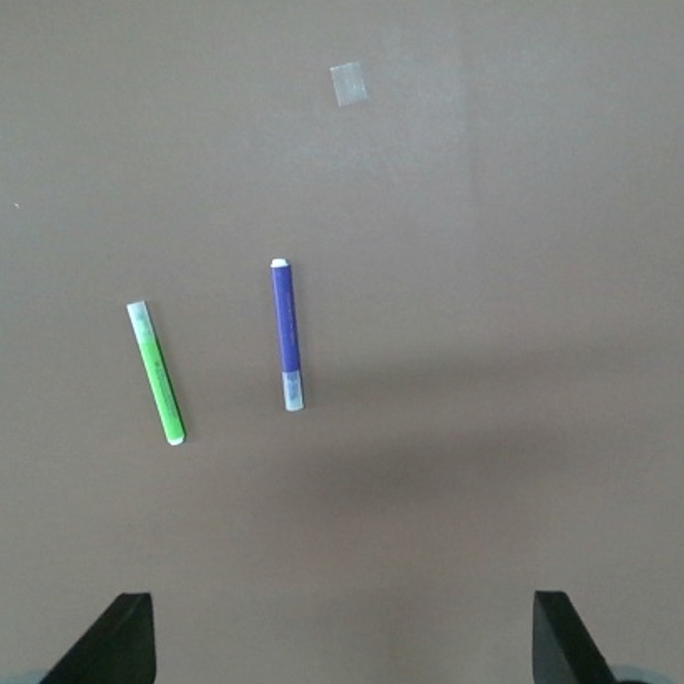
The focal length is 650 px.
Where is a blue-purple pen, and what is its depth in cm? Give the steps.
Pixel: (283, 273)
Edge pixels: (280, 259), (295, 411)
Apparent size = sqrt((295 - 280)^2 + (411 - 259)^2) = 153 px
Physical size ≈ 13.4 cm
Distance from the camera = focal length * physical size / apparent size = 650 * 13.4 / 153 = 56.9 cm
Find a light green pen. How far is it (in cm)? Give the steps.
Pixel: (138, 311)
Edge pixels: (135, 302), (178, 443)
Apparent size = sqrt((178 - 135)^2 + (443 - 302)^2) = 147 px
Physical size ≈ 13.2 cm
Distance from the camera = focal length * physical size / apparent size = 650 * 13.2 / 147 = 58.4 cm
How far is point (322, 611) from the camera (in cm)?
62.2
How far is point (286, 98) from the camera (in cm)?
51.8
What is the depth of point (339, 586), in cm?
61.5
